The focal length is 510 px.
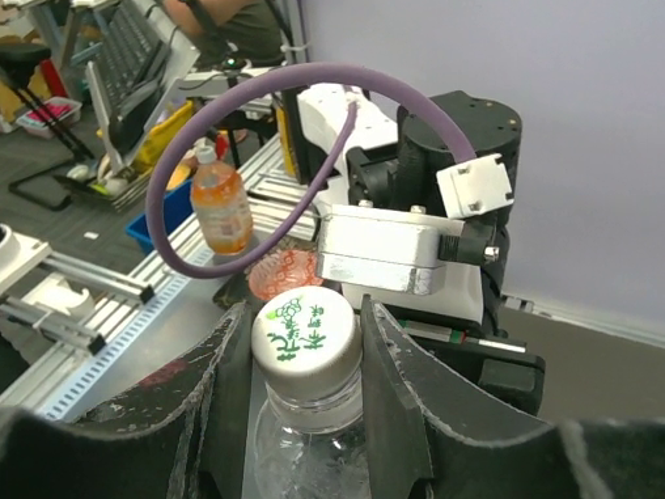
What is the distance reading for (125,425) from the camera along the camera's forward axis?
0.213 feet

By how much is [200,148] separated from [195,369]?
0.817m

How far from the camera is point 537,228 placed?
0.775 metres

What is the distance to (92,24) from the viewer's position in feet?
11.291

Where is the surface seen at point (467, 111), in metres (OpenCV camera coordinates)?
(0.066, -0.067, 0.249)

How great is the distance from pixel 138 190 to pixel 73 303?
1.791 m

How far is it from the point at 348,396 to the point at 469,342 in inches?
3.36

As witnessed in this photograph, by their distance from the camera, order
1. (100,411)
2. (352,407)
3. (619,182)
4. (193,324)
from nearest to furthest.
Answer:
1. (100,411)
2. (352,407)
3. (619,182)
4. (193,324)

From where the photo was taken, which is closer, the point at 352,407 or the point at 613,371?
the point at 352,407

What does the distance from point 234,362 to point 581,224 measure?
73.5cm

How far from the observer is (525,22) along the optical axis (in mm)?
600

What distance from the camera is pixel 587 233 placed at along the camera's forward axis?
740 mm

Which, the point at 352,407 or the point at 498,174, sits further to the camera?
the point at 498,174

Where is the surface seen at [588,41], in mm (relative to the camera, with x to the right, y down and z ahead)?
(292, -238, 582)

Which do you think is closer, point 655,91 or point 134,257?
point 655,91

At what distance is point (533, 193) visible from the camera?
2.429ft

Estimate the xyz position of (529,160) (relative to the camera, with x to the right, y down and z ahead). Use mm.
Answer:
(272, -123, 711)

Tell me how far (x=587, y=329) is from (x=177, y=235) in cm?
75.2

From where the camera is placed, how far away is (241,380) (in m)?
0.115

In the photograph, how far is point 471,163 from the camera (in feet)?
0.559

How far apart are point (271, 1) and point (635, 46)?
0.462m

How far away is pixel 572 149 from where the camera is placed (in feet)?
2.207

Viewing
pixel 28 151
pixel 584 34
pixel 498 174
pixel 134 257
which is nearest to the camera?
pixel 498 174
